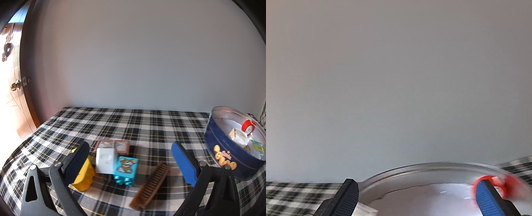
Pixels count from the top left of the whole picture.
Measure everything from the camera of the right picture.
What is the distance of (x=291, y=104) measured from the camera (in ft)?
1.45

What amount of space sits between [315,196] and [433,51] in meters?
0.45

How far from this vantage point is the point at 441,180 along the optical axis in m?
0.35

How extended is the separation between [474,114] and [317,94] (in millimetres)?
401

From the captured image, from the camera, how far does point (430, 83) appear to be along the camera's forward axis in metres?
0.43

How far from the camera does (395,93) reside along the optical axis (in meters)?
0.43

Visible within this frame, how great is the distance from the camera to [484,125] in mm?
432

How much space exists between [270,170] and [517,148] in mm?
752

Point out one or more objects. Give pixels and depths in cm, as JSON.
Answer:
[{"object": "red roll", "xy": [503, 183], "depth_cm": 24.2}]

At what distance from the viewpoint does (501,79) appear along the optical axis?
423mm

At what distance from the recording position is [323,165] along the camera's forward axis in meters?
0.44

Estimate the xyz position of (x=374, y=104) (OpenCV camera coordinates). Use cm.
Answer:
(-5.9, -0.8, 43.7)

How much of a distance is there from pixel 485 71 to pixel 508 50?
0.330ft

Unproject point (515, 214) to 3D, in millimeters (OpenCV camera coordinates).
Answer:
(55, 49, 62)

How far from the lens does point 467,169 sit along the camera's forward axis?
32.5cm
